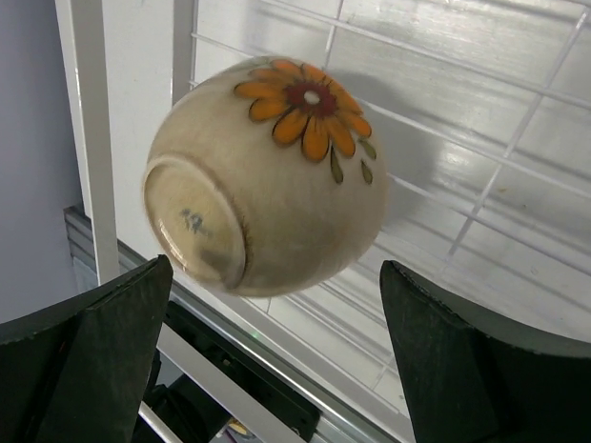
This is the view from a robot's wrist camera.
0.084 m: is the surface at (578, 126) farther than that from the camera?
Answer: yes
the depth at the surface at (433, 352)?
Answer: 0.096 m
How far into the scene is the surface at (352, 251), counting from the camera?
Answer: 0.152 m
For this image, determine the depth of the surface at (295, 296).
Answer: 0.298 m
